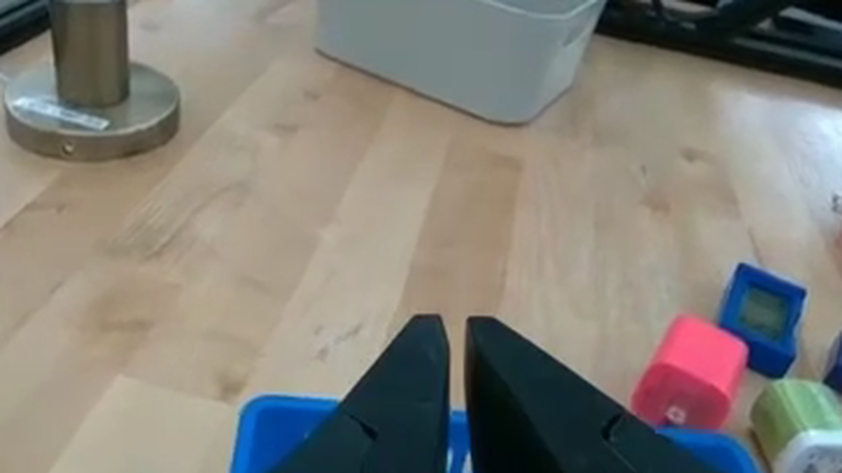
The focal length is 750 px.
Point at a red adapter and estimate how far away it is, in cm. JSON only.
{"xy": [693, 374], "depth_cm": 29.1}
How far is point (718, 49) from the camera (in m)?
0.71
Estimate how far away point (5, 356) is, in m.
0.29
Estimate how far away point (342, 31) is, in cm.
55.2
